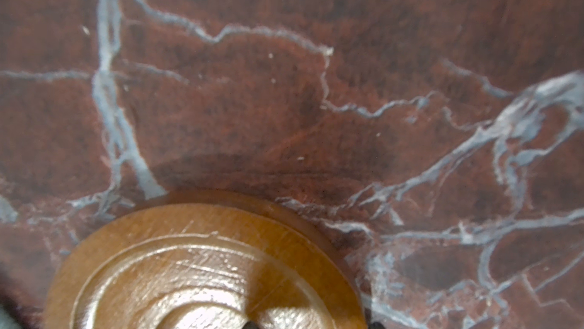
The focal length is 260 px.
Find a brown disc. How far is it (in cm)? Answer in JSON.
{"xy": [160, 287], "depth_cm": 8.4}
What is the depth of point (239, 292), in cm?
8.4
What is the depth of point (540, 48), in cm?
7.5
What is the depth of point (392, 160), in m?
0.083
